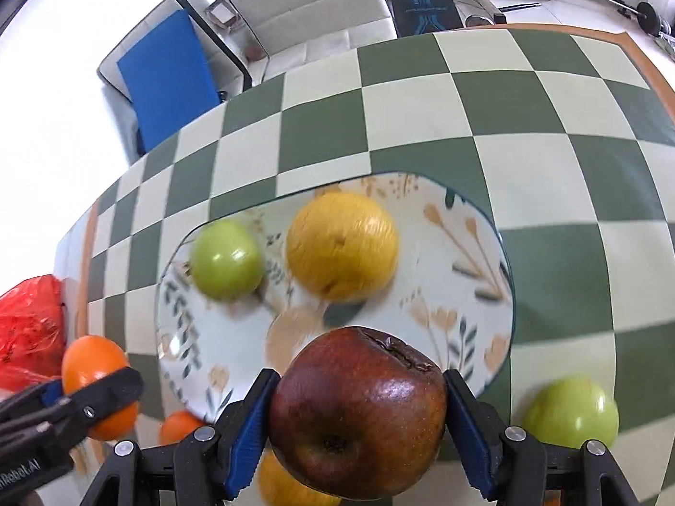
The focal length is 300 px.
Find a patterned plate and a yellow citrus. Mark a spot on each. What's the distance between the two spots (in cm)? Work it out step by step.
Patterned plate: pixel (447, 302), depth ≈ 16.7 cm
Yellow citrus: pixel (340, 239), depth ≈ 13.2 cm
Offset across the image ≈ 6.6 cm
Depth offset = 16.7 − 13.2 = 3.5 cm
Distance = √(offset across the image² + depth offset²) = √(6.6² + 3.5²) = 7.5 cm
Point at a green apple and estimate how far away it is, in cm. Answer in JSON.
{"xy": [226, 258], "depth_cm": 16.7}
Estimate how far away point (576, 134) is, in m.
0.153
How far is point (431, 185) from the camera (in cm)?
15.7
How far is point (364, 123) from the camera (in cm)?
20.4
